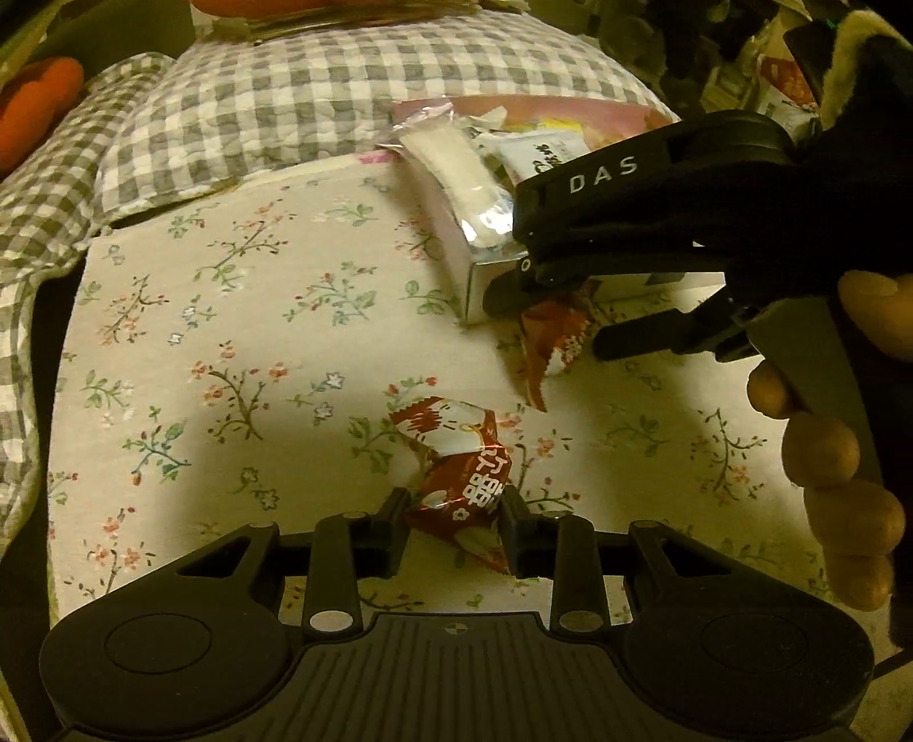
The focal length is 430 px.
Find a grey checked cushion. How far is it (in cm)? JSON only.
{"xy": [233, 112], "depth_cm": 23.0}
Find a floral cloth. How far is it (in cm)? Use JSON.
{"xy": [249, 336], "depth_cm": 20.0}
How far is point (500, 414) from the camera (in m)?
0.193
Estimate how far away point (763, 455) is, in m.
0.187
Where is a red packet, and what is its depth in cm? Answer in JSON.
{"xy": [461, 490], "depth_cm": 13.7}
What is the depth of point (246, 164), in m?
0.257
